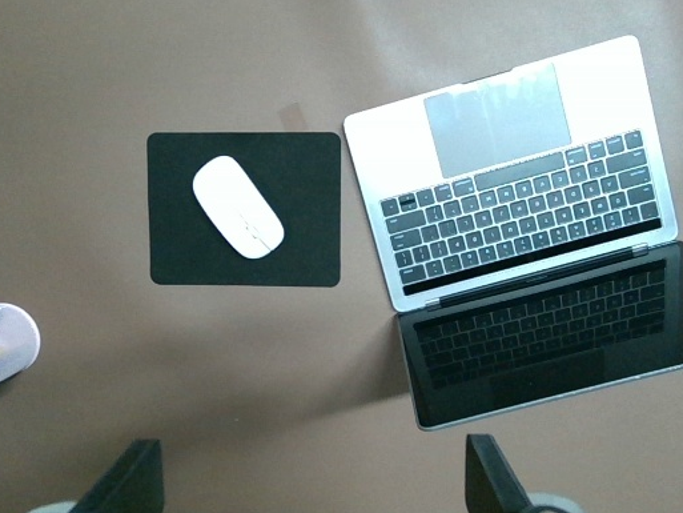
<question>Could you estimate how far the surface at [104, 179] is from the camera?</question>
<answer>55.4 cm.</answer>
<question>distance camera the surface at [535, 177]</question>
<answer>51.8 cm.</answer>
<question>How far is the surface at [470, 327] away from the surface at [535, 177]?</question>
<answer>17.0 cm.</answer>
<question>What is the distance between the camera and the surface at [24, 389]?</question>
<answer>58.9 cm.</answer>
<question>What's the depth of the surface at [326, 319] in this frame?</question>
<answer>55.6 cm.</answer>
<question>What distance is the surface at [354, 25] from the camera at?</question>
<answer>51.8 cm.</answer>
